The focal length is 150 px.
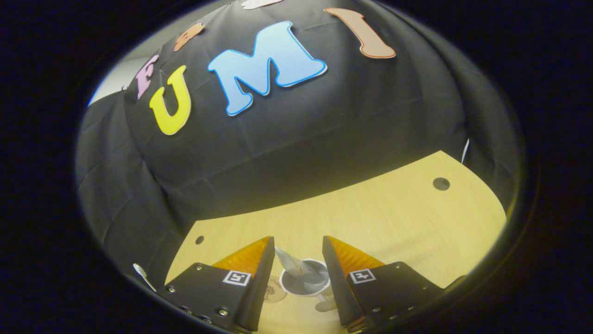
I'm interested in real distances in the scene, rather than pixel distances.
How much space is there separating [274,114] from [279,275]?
0.458 meters

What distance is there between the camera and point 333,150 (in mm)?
423

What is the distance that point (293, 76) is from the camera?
0.318 m

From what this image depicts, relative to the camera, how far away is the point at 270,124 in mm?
415

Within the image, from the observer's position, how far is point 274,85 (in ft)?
1.142

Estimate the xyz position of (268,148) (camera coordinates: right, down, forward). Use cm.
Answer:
(-7.5, -11.6, 45.9)

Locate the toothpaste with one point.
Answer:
(289, 261)

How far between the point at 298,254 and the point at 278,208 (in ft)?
0.676

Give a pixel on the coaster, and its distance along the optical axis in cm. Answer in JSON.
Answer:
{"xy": [274, 290], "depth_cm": 22.0}

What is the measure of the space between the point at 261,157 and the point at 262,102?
0.196 m

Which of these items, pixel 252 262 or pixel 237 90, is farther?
pixel 237 90

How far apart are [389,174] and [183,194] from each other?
97.2 centimetres

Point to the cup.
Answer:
[319, 289]

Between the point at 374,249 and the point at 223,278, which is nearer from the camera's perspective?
the point at 223,278

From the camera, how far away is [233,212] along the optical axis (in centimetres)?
66.5

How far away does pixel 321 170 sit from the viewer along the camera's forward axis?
0.463 meters

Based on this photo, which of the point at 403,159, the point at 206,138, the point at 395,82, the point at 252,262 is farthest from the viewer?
the point at 206,138

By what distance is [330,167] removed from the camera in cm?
45.3

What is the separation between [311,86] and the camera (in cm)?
32.9

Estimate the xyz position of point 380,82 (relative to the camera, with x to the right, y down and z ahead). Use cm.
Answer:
(24.4, -31.4, 28.6)
